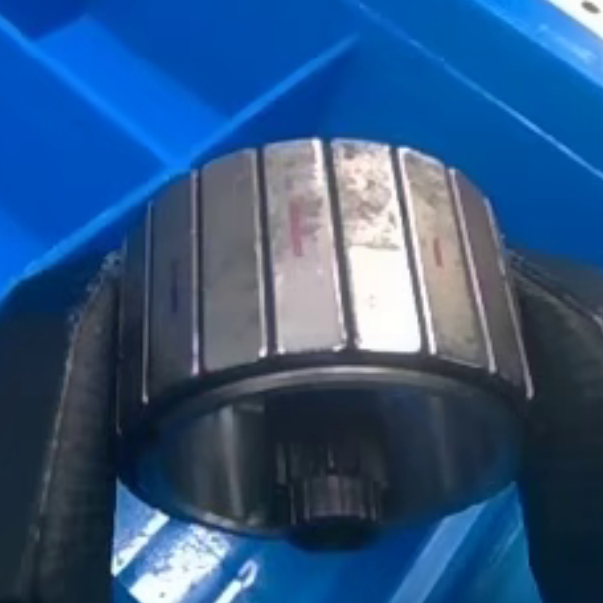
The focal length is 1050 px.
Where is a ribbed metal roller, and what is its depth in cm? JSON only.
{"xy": [323, 358], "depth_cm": 7.7}
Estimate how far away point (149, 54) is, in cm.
21.2
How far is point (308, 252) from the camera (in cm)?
8.3
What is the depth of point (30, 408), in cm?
7.4
